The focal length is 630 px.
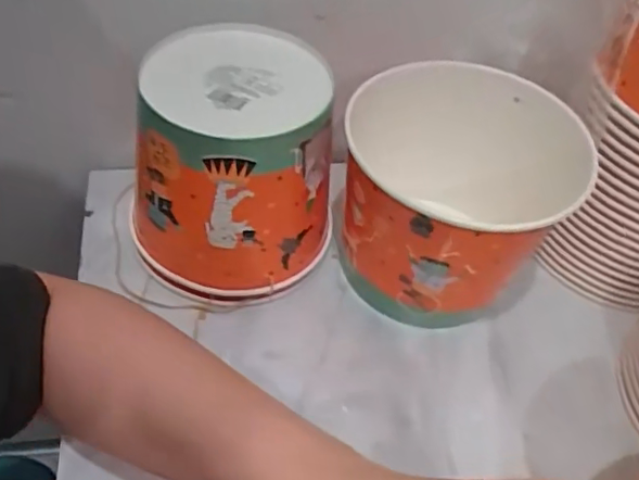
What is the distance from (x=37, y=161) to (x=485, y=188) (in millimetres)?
390

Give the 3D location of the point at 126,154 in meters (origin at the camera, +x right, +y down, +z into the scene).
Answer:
(-0.176, -0.078, 0.563)

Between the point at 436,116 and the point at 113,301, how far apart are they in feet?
0.91

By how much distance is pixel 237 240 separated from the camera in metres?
0.44

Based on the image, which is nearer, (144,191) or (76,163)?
(144,191)

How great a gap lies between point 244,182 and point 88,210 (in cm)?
19.6

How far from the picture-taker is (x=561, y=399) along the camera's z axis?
47.1 centimetres

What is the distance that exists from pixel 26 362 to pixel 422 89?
328 millimetres

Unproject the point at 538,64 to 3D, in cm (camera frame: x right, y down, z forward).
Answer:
(15.9, -12.8, 47.6)

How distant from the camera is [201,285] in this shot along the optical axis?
0.47 meters

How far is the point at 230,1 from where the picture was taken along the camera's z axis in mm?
496

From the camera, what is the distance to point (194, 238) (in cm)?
44.2

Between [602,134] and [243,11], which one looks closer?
[602,134]

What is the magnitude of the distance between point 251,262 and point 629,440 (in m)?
0.28

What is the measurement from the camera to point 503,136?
0.50 meters

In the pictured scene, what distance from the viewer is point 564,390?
0.47m

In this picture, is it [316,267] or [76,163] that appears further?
[76,163]

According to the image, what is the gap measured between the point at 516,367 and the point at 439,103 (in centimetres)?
20.4

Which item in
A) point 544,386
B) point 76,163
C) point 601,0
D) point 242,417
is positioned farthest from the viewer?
point 76,163

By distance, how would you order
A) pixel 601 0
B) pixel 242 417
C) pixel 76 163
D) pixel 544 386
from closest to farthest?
pixel 242 417 → pixel 601 0 → pixel 544 386 → pixel 76 163

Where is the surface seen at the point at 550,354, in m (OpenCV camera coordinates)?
(0.171, 0.085, 0.487)

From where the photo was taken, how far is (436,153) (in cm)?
51.5

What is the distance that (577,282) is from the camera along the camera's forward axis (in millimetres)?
519
